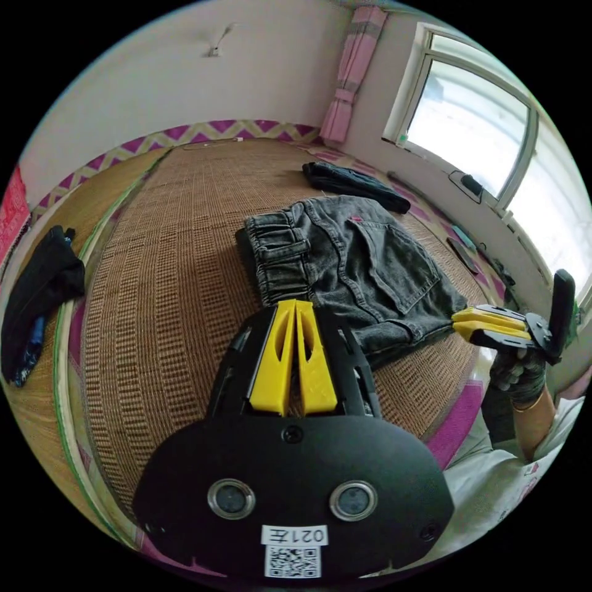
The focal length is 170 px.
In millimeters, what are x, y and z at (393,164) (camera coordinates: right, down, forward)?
(831, -1214, 1136)

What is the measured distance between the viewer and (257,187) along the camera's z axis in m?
0.47

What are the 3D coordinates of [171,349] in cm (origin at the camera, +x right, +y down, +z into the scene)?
(-16.2, 6.1, 17.9)

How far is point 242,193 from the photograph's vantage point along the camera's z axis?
1.410ft

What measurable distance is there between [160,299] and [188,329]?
0.07 m

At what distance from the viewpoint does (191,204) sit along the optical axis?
363mm

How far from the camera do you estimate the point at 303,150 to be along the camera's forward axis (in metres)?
1.06

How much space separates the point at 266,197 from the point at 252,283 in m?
0.32

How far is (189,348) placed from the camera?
0.612ft

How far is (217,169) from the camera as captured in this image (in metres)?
0.55

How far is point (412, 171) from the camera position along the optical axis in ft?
3.38

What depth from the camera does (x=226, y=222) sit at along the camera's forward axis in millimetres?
336

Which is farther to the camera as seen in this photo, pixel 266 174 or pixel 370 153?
pixel 370 153

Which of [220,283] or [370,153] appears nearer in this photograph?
[220,283]

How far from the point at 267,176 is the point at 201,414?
27.66 inches

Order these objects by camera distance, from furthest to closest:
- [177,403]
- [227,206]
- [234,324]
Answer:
1. [227,206]
2. [234,324]
3. [177,403]

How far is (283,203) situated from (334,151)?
1.64 metres

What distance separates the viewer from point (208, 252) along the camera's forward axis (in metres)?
0.28

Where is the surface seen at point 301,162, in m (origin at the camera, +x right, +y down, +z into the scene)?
(0.007, -0.753, 0.778)

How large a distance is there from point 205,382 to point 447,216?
1.61 metres

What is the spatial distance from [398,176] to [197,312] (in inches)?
69.12

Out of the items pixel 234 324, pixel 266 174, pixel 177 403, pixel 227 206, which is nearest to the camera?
pixel 177 403

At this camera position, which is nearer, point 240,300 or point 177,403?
point 177,403
